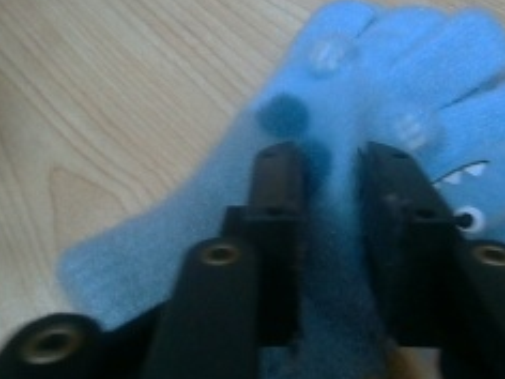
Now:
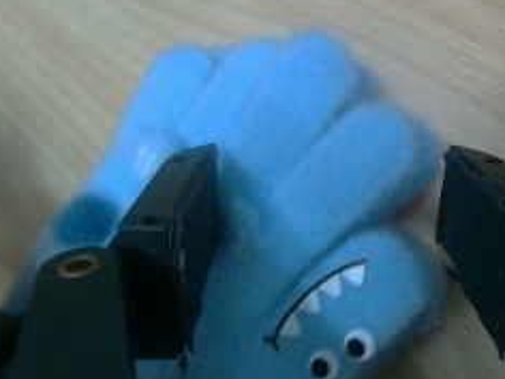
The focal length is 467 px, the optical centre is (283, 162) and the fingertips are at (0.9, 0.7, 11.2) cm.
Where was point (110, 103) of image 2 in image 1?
[253, 40]
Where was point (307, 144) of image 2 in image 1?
[471, 89]
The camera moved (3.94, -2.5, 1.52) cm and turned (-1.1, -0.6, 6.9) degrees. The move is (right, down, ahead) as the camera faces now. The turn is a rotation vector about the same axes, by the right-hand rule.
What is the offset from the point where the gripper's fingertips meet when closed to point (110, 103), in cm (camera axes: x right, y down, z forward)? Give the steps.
In image 1: (253, 40)
Lens distortion: small
Without the rotation = (253, 40) rotated by (1.1, 0.6, -6.9) degrees = (243, 35)
Parallax in x = 243 - 110 = 133 px
Pixels from centre = 243 - 283 = -40 px
Depth = (focal length × move right - pixels from centre × move ahead) / parallax = (467 × 3.94 - (-40) × 1.52) / 133 = (1839.98 - (-60.8)) / 133 = 1900.78 / 133 = 14.3 cm
Right of the camera = (x - centre x) × depth / focal length = (110 - 283) × 14.3 / 467 = -5.3 cm
Down from the camera = (y - centre y) × depth / focal length = (103 - 162) × 14.3 / 467 = -1.8 cm
From the fingertips = (right, down, depth) - fingertips = (-5.3, -1.8, 14.3) - (0.9, 0.7, 11.2) = (-6.2, -2.5, 3.1) cm
If I closed now, would that point be between the fingertips? no
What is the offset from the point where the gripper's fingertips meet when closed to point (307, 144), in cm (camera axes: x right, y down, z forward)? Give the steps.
In image 1: (471, 89)
Lens distortion: small
Without the rotation = (471, 89) rotated by (1.1, 0.6, -6.9) degrees = (467, 57)
Parallax in x = 467 - 307 = 160 px
Pixels from centre = 467 - 283 = 184 px
Depth = (focal length × move right - pixels from centre × move ahead) / parallax = (467 × 3.94 - 184 × 1.52) / 160 = (1839.98 - 279.68) / 160 = 1560.3 / 160 = 9.8 cm
Right of the camera = (x - centre x) × depth / focal length = (307 - 283) × 9.8 / 467 = 0.5 cm
Down from the camera = (y - centre y) × depth / focal length = (144 - 162) × 9.8 / 467 = -0.4 cm
From the fingertips = (right, down, depth) - fingertips = (0.5, -0.4, 9.8) - (0.9, 0.7, 11.2) = (-0.4, -1.1, -1.4) cm
If I closed now, would that point be between the fingertips? maybe
